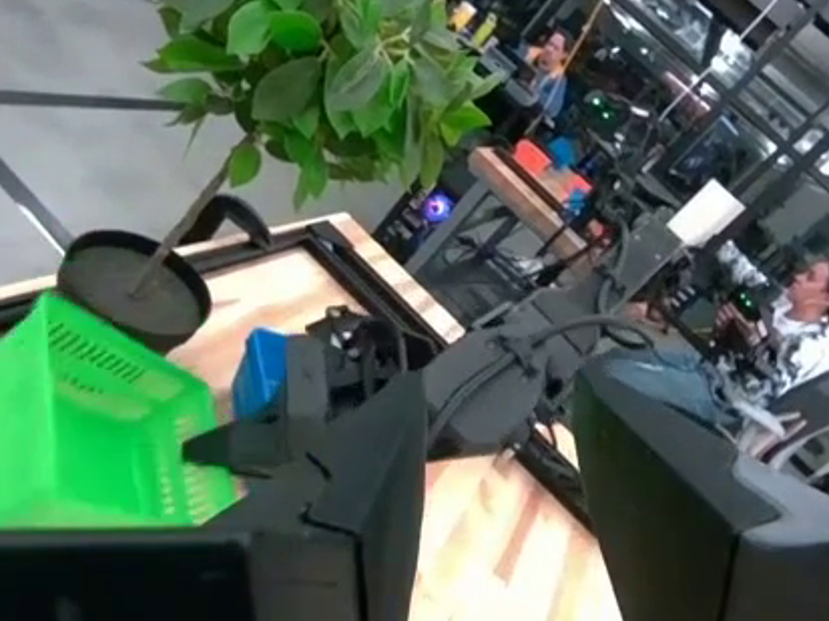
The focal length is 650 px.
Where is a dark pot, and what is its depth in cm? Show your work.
Position in the image: (159, 318)
Endpoints: (71, 246), (201, 323)
Size in pixels = √((201 - 71)² + (323 - 246)²) = 151 px
True size ≈ 12.0 cm
Distance = focal length · true size / size in pixels = 650 · 12.0 / 151 = 51.7 cm
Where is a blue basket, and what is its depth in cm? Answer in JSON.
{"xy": [261, 370], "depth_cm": 59.7}
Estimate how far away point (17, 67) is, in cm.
235.0
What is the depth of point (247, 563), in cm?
3.5
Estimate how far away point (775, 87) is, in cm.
448.2
